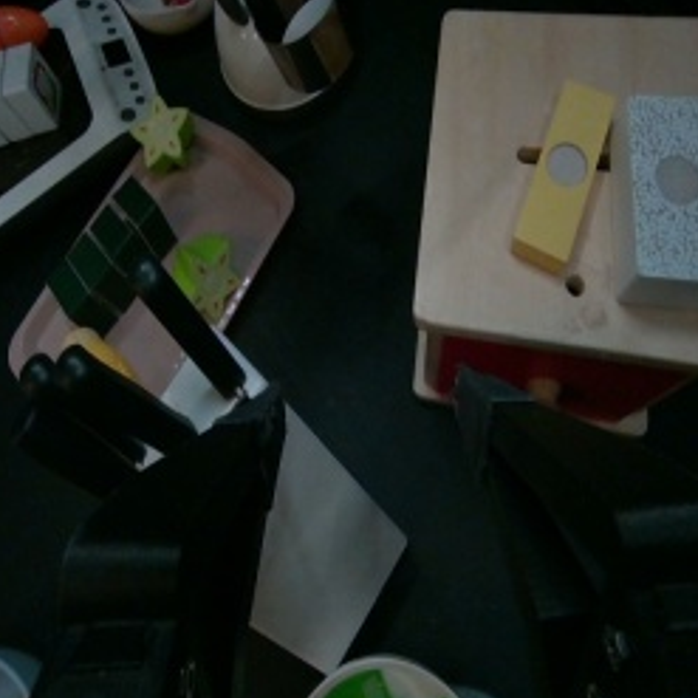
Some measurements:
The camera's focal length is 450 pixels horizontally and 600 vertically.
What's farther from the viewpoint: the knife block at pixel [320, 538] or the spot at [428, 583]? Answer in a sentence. From the camera's viewpoint, the farther of the knife block at pixel [320, 538] and the spot at [428, 583] is the spot at [428, 583].
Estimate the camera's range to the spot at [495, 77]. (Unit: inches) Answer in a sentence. In this image, the depth of the spot at [495, 77] is roughly 9.1 inches.
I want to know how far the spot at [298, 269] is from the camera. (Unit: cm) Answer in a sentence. The spot at [298, 269] lies at roughly 34.3 centimeters from the camera.
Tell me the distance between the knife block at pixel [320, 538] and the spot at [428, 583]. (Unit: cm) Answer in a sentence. A string stretched from the knife block at pixel [320, 538] to the spot at [428, 583] would measure 8.4 centimeters.
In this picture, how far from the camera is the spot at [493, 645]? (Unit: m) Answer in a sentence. Measured from the camera, the spot at [493, 645] is 0.260 meters away.
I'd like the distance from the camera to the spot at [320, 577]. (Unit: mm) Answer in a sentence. In camera coordinates, the spot at [320, 577] has a depth of 234 millimeters.
